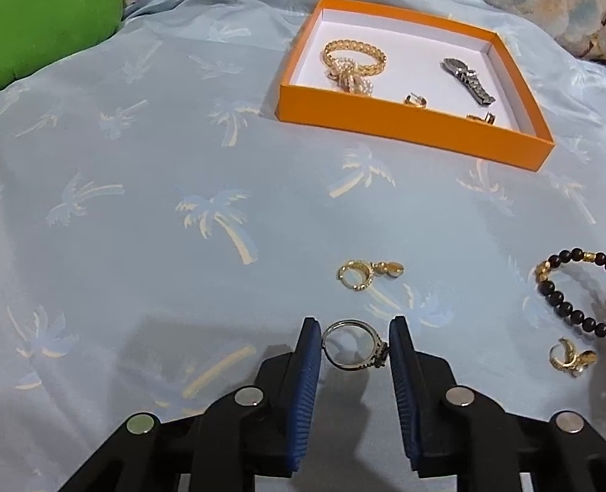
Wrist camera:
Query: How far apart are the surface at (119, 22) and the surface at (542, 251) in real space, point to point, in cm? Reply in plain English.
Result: The segment joining the surface at (119, 22) and the surface at (542, 251) has a length of 54.0 centimetres.
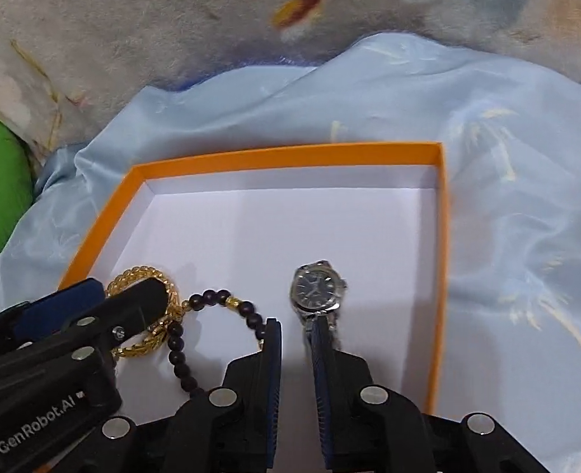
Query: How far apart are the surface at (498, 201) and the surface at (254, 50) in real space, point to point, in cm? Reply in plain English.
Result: The segment joining the surface at (498, 201) and the surface at (254, 50) has a length of 20.6 centimetres.
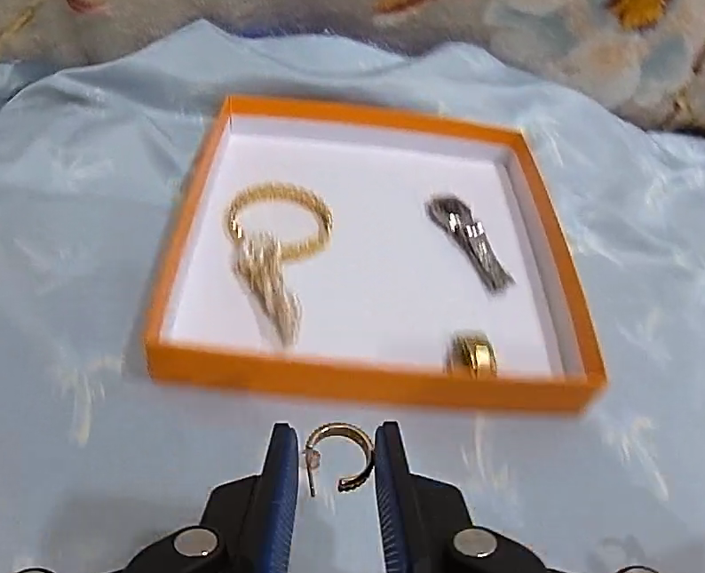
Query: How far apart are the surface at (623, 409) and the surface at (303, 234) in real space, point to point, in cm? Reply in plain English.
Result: The segment joining the surface at (623, 409) and the surface at (303, 234) has a length of 20.1 centimetres.
